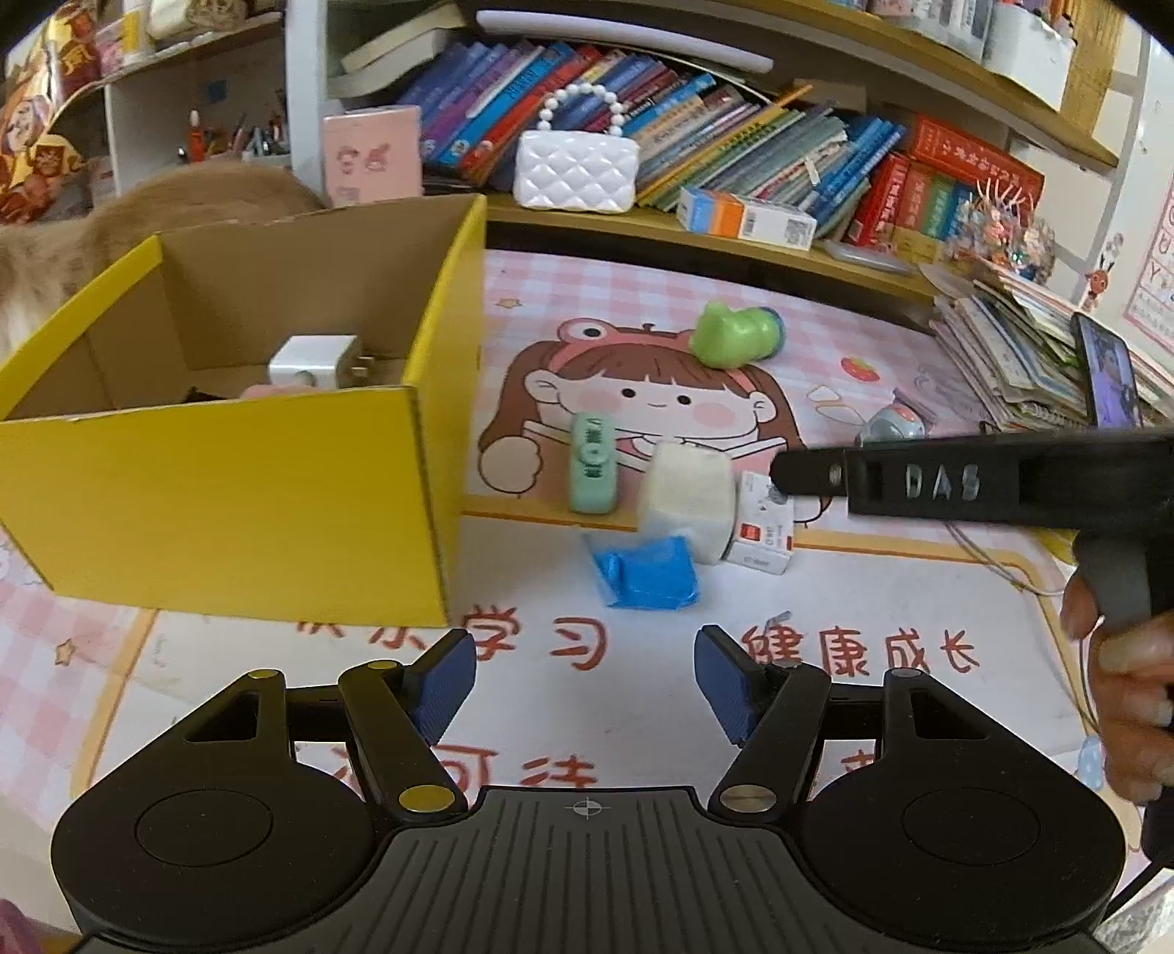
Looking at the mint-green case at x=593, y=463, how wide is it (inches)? around 0.9 inches
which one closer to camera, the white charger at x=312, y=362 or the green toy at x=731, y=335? the white charger
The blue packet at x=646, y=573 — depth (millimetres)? around 224 millimetres
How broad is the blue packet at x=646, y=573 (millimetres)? around 40 millimetres
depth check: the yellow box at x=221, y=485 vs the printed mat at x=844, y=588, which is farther the printed mat
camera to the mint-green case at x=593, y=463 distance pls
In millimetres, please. around 274 millimetres
